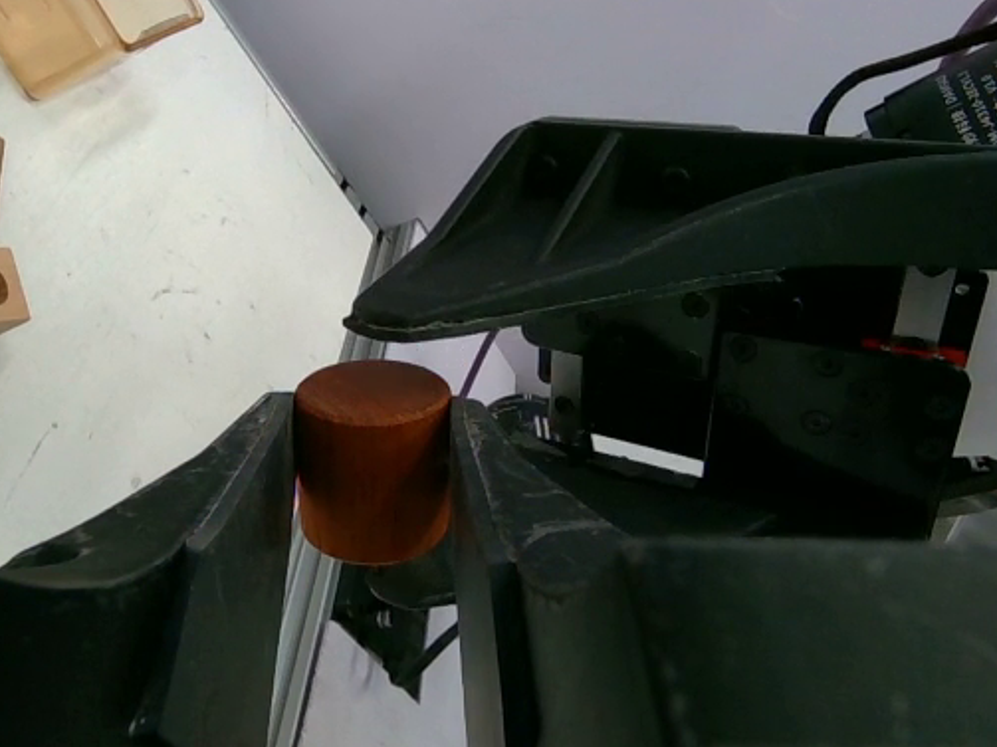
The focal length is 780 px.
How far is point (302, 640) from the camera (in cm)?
42.8
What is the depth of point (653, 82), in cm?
61.4
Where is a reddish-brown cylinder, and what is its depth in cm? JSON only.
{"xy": [369, 419], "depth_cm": 13.2}
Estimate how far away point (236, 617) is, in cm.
8.5
